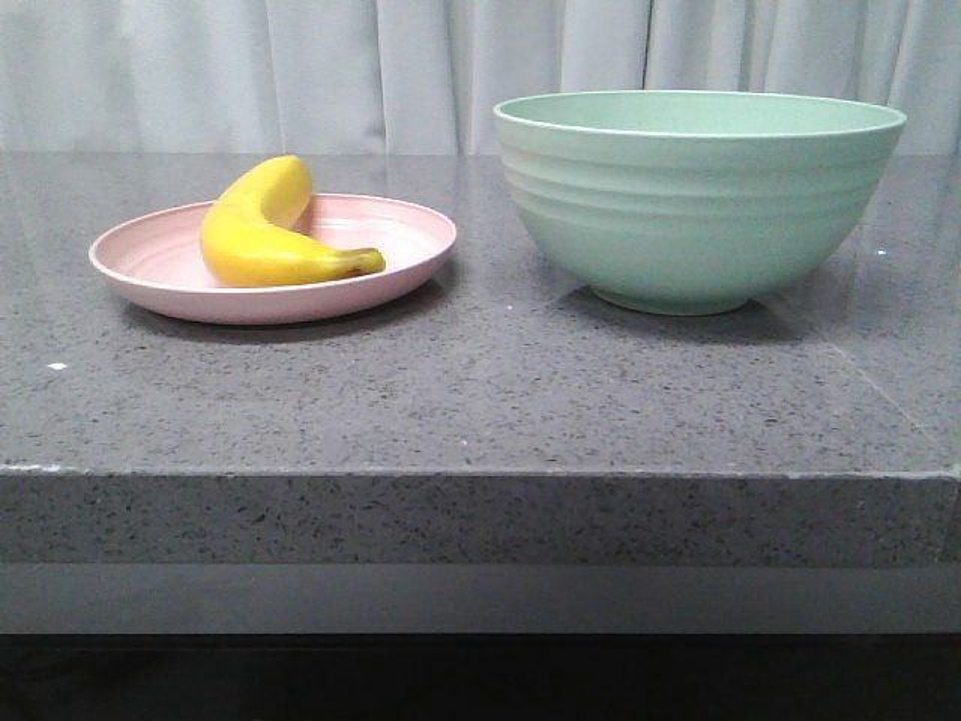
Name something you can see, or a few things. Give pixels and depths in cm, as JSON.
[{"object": "yellow banana", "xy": [248, 238], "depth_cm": 35.8}, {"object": "white curtain", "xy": [80, 78], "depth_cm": 80.6}, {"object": "green bowl", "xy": [653, 202], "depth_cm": 30.8}, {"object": "pink plate", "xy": [158, 263], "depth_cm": 44.1}]
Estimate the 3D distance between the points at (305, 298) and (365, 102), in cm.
54.7
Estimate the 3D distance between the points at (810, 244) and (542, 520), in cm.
17.8
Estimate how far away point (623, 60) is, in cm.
78.8
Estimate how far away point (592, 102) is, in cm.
46.2
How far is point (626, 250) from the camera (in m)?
0.327
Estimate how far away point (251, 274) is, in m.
0.350
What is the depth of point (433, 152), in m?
0.835
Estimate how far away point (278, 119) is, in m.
0.826
